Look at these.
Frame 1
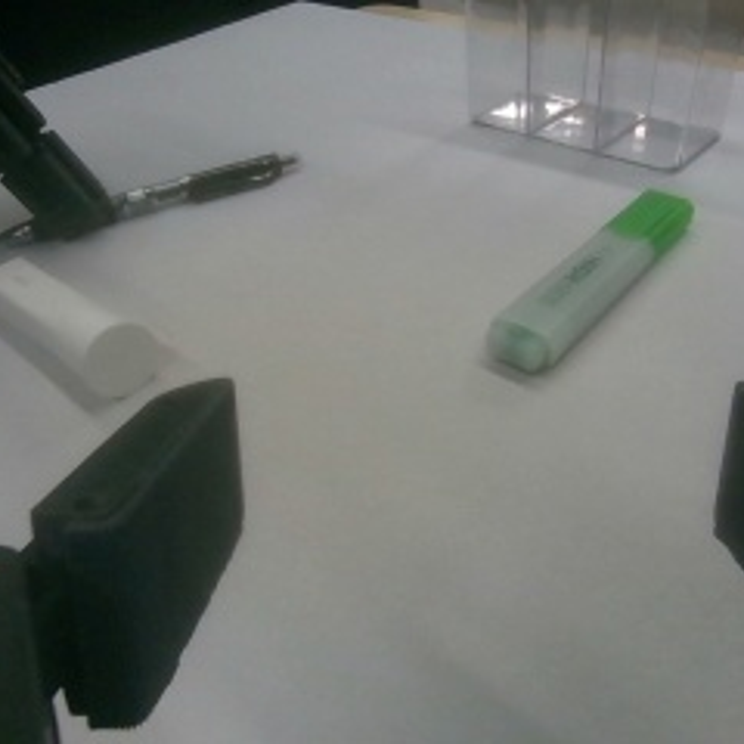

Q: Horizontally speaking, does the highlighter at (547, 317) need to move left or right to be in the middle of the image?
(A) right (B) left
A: (B) left
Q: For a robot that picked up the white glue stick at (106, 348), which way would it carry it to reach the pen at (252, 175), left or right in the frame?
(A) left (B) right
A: (B) right
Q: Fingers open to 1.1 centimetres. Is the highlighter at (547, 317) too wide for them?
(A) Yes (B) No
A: (A) Yes
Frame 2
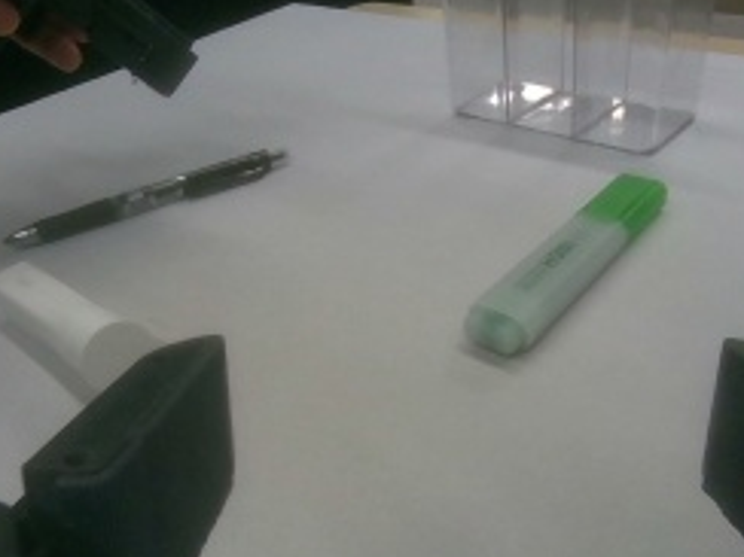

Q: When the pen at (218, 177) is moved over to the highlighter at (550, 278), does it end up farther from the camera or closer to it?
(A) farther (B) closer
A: (B) closer
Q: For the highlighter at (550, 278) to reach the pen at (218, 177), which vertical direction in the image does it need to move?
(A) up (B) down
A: (A) up
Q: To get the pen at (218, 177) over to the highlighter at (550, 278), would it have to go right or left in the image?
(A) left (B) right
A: (B) right
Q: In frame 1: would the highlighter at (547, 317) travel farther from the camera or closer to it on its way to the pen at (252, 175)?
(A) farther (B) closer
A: (A) farther
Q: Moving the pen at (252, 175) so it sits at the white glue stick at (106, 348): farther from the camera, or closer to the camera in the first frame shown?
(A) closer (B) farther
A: (A) closer
